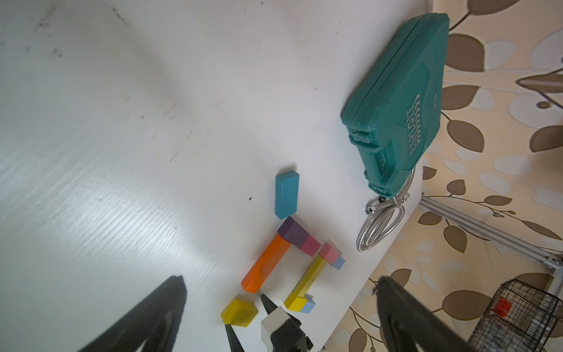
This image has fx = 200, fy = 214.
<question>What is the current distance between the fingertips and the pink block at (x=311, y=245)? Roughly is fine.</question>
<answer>27 cm</answer>
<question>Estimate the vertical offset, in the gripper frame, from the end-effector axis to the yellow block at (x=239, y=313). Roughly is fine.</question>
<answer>22 cm down</answer>
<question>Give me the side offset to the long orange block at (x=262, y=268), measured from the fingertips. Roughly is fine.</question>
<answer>3 cm left</answer>
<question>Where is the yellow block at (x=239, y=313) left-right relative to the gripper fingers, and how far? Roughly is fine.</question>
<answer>6 cm left</answer>
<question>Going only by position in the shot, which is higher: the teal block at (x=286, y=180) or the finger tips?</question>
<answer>the teal block at (x=286, y=180)</answer>
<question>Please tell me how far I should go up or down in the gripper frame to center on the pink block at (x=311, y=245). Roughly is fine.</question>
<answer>18 cm down</answer>
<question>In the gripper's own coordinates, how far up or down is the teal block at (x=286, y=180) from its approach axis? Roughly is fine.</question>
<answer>3 cm down</answer>
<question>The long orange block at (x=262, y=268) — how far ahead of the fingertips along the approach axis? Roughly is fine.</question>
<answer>14 cm</answer>
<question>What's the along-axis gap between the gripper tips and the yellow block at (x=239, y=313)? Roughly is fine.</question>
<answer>11 cm</answer>
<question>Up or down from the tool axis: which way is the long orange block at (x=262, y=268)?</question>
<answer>down</answer>
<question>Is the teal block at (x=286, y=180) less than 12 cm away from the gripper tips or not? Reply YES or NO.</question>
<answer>NO</answer>
